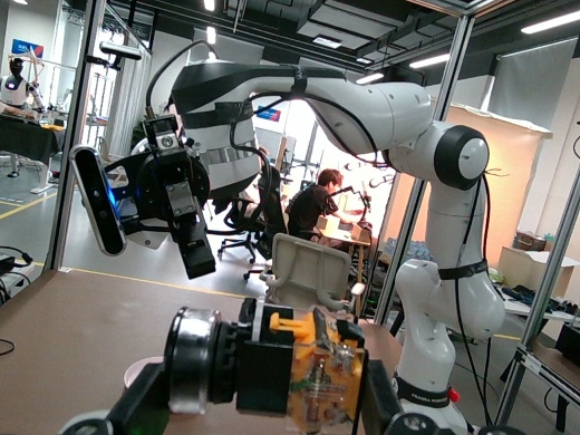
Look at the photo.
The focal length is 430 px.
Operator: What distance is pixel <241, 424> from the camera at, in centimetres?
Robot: 88.7 centimetres
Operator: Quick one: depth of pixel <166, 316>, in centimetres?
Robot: 130.2 centimetres
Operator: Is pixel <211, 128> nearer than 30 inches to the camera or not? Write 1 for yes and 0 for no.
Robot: 1
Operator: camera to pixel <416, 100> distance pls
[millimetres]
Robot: 698 millimetres
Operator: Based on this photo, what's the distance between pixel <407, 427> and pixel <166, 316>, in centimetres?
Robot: 128.2 centimetres
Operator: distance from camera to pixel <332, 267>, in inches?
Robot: 90.8 inches
